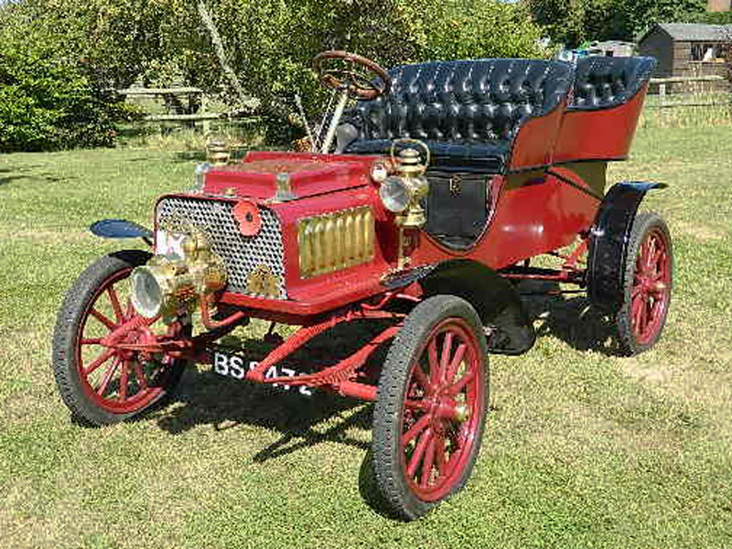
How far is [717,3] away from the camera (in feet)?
223

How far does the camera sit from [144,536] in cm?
324

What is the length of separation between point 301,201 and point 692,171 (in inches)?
405

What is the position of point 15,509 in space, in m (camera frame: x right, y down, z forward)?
(-1.46, 0.97, 3.46)

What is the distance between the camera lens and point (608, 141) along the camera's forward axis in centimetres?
505

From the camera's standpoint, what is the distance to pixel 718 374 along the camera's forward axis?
474 cm

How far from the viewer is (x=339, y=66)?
1215 cm

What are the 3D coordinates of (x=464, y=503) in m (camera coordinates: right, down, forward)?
(0.40, 0.94, 3.39)

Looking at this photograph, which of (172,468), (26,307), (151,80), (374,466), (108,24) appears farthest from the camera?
(151,80)

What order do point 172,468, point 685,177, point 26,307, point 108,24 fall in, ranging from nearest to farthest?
point 172,468
point 26,307
point 685,177
point 108,24

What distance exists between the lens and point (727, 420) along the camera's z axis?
13.6 ft

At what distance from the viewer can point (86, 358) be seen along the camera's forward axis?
498cm

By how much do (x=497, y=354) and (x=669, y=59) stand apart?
46543 millimetres

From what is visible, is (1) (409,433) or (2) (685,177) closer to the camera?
(1) (409,433)

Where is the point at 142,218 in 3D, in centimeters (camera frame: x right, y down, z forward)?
(-253, -64, 942)

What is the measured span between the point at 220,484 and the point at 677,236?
5.82 m

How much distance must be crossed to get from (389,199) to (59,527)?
189cm

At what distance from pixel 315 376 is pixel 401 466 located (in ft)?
1.68

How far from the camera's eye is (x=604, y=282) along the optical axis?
465cm

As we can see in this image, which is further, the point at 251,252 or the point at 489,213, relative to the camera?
the point at 489,213

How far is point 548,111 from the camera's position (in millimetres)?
4438

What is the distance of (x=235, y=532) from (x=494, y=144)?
2764 mm

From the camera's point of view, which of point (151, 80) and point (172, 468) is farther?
point (151, 80)
